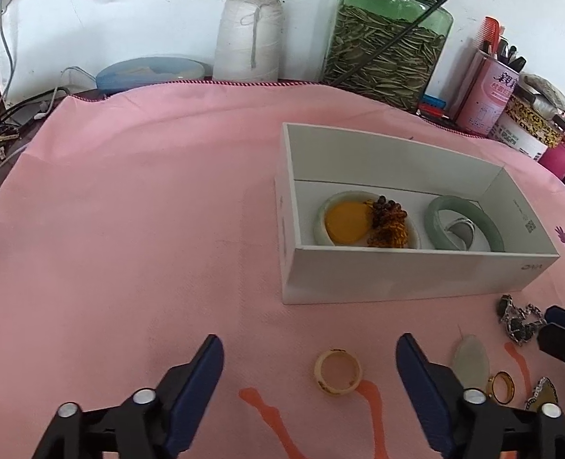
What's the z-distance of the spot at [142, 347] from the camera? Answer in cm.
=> 12.0 centimetres
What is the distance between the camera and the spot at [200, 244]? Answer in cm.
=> 16.1 centimetres
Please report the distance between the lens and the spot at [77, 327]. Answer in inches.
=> 4.7 inches
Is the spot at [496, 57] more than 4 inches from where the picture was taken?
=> Yes
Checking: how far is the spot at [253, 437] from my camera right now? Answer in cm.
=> 9.9 centimetres
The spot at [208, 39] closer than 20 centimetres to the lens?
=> No
